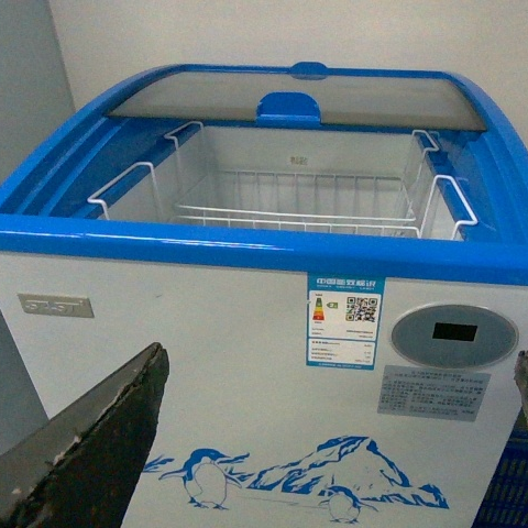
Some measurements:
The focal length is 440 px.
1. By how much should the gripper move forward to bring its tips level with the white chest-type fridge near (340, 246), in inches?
About 9.4 inches, forward only.
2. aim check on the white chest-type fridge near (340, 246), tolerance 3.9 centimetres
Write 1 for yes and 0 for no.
0
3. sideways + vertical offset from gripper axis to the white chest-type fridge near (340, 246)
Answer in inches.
Shift 0.9 inches right and 3.6 inches down.
